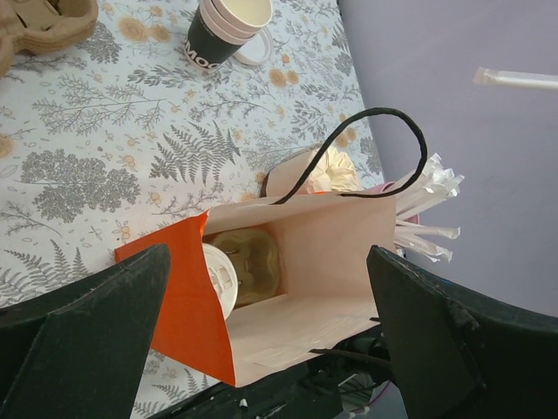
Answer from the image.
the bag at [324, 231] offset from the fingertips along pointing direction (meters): 0.164
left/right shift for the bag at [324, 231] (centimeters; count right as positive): +6.3
